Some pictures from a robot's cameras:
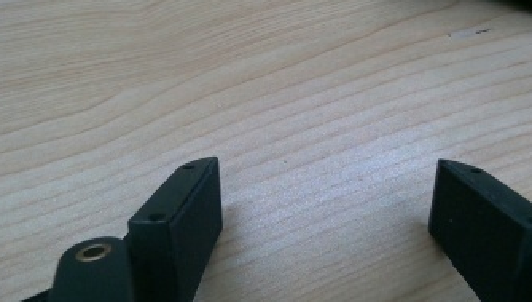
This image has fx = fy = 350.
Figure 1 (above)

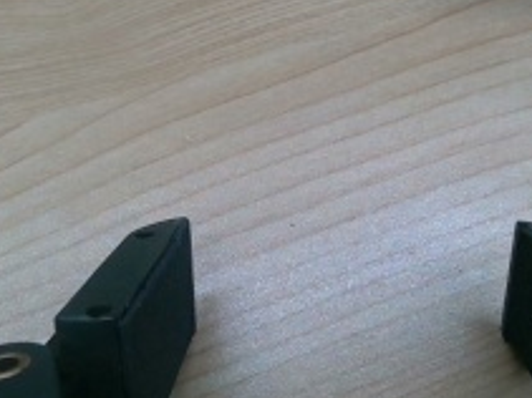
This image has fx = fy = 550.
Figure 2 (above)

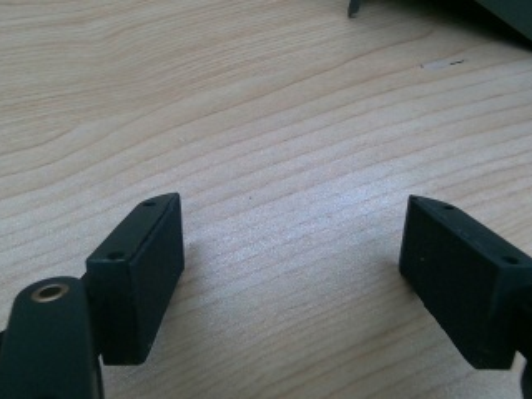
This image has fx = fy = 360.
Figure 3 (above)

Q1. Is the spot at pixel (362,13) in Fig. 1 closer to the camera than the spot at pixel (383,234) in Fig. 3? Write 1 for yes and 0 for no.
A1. 0

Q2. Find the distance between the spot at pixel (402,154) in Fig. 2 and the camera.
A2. 13.1 cm

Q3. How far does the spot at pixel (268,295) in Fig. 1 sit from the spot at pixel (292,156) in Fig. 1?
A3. 4.6 cm

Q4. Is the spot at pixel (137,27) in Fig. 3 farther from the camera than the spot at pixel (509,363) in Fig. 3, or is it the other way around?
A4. the spot at pixel (137,27) in Fig. 3

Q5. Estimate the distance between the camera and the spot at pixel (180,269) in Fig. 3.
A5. 10.2 cm

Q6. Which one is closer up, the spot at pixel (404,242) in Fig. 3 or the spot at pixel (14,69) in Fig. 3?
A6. the spot at pixel (404,242) in Fig. 3

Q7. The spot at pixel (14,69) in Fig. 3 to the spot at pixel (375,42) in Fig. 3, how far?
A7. 15.5 cm

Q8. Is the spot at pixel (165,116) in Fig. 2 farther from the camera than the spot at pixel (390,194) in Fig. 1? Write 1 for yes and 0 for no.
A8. 1

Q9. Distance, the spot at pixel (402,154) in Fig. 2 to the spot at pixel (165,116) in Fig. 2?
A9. 5.9 cm

